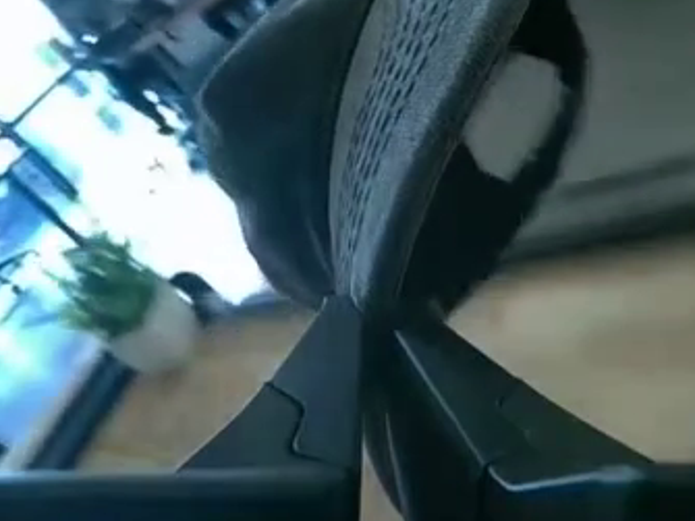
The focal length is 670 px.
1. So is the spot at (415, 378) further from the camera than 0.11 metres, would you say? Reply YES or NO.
NO
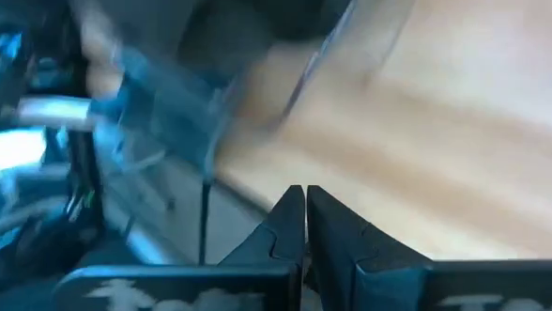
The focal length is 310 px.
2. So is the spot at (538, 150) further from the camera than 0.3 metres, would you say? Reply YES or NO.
NO
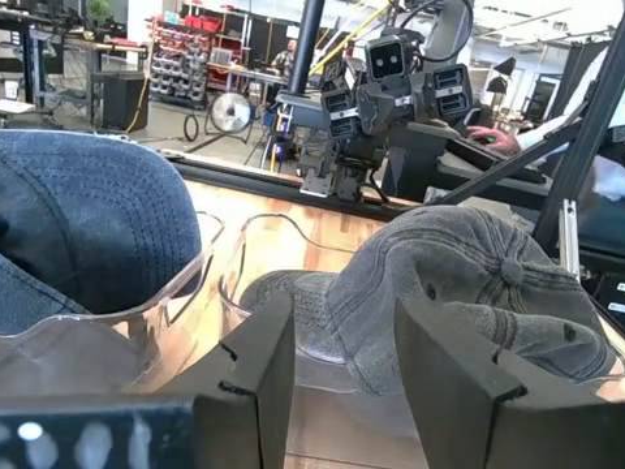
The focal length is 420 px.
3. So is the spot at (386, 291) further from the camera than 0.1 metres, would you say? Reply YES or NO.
YES
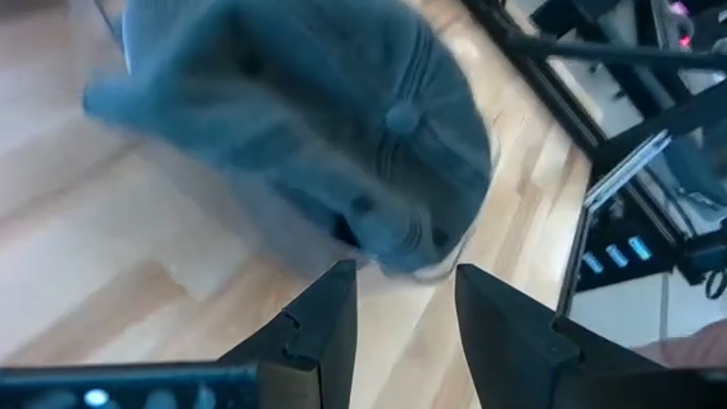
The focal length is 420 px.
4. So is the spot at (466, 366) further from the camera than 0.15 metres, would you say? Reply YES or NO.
YES
